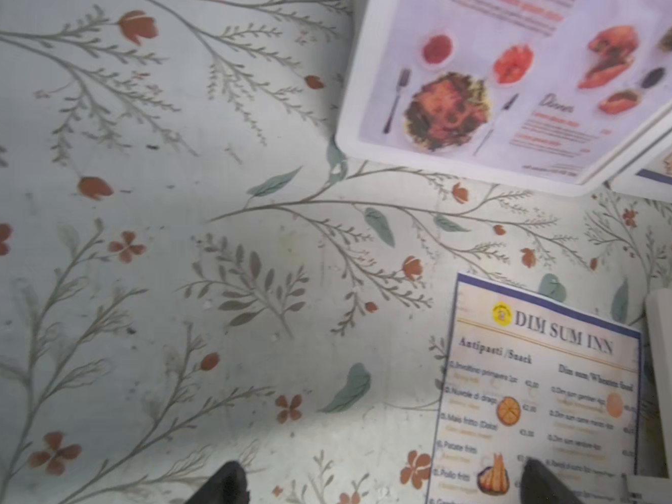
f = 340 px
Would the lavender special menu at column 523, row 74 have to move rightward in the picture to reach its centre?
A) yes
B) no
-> B
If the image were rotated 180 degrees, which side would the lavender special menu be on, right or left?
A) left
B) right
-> A
